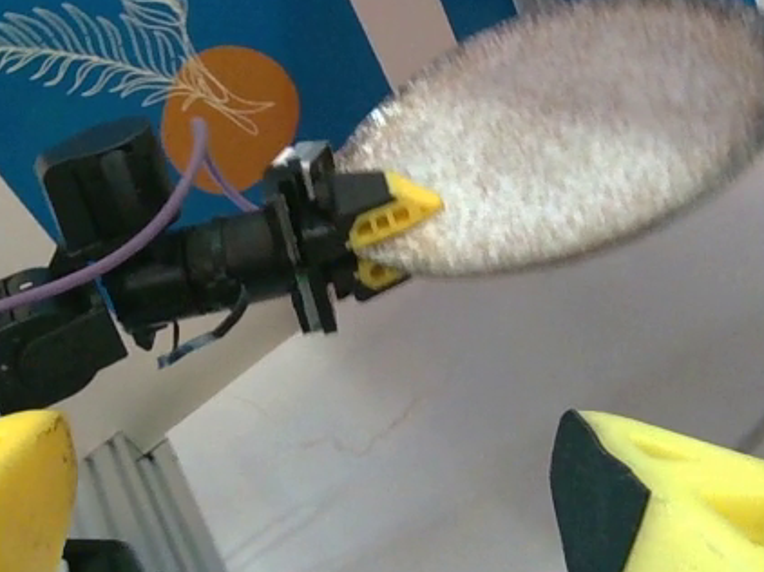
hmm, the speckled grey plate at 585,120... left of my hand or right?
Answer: I'm going with right.
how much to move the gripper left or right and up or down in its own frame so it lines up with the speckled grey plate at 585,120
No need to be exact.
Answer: It's 16 centimetres right and 8 centimetres down.
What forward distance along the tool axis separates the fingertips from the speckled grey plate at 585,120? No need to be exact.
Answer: It's 33 centimetres.
